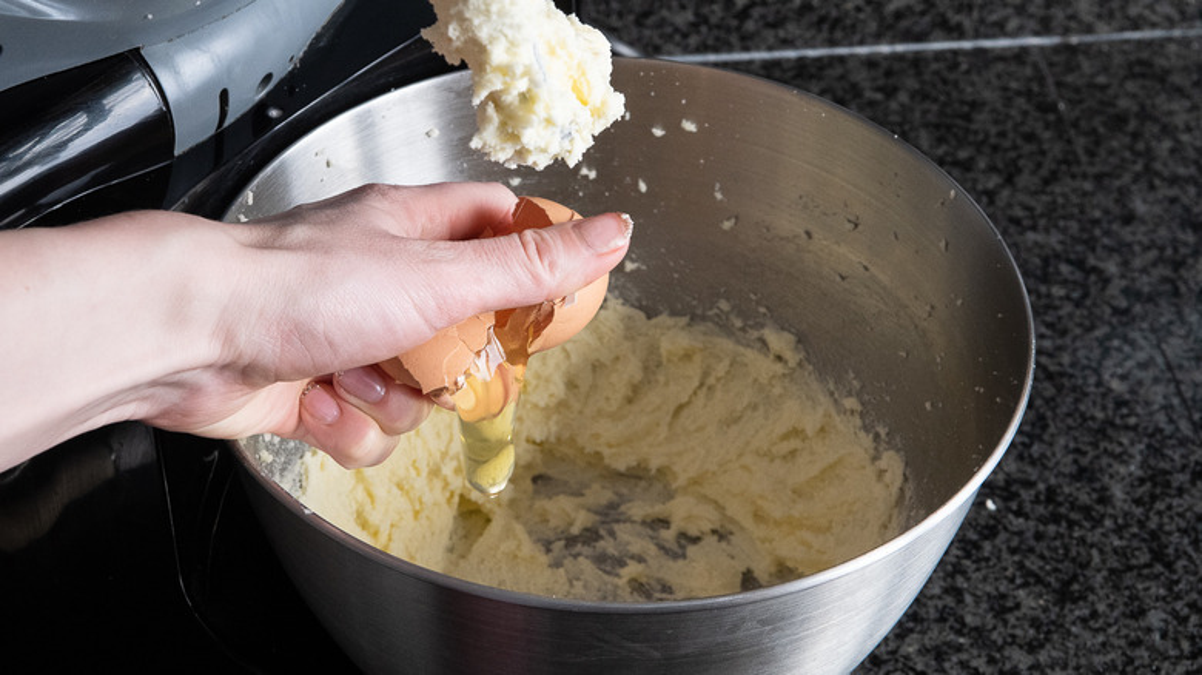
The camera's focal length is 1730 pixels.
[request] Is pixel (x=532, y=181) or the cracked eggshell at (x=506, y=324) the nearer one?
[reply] The cracked eggshell at (x=506, y=324), I think.
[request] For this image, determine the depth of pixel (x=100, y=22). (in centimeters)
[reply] Roughly 40.9 centimeters from the viewpoint.
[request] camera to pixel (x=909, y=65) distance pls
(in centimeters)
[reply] Its depth is about 68.3 centimeters.
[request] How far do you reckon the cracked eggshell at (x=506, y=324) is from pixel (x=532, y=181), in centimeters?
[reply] Close to 10.7 centimeters.
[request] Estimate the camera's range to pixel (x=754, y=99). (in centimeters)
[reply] 51.9 centimeters from the camera.
